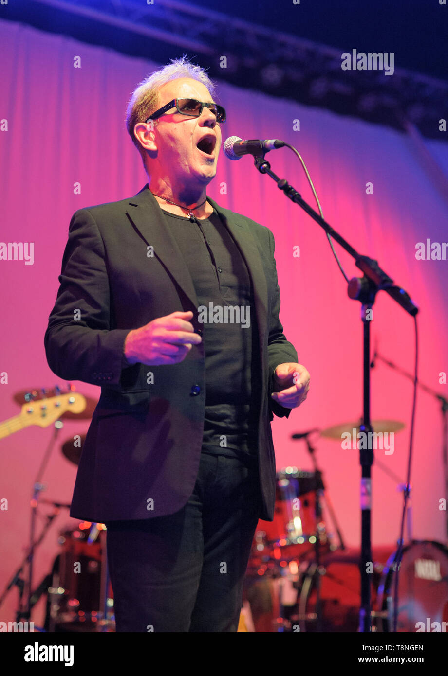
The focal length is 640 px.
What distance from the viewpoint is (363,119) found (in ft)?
18.1

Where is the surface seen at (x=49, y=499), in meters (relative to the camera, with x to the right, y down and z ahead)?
(-1.24, 1.15, 4.55)

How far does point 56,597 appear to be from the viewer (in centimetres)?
429

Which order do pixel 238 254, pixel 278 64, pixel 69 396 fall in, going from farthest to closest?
pixel 278 64 → pixel 69 396 → pixel 238 254

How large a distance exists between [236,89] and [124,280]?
3.95 m

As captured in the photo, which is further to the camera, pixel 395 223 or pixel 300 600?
pixel 395 223

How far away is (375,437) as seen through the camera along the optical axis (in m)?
5.22

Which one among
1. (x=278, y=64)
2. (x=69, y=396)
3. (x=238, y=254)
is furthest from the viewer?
(x=278, y=64)

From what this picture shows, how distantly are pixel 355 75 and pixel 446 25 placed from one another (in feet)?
2.57

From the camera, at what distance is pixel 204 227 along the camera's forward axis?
1.92m

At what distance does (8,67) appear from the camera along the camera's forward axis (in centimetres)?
446

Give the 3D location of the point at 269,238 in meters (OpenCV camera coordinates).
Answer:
(0.15, -0.33, 2.11)

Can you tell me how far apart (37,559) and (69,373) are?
3528 millimetres

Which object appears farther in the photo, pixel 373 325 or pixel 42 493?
pixel 373 325

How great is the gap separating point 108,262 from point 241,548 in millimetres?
827

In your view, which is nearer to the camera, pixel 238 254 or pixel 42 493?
pixel 238 254

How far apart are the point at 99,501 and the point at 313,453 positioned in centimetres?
316

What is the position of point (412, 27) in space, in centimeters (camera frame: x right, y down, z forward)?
(145, -240, 492)

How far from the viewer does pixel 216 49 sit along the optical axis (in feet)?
16.4

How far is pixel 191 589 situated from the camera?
5.02 ft

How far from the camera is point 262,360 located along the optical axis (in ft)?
5.64

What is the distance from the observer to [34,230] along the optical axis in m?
4.48

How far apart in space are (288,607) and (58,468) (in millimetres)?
2079
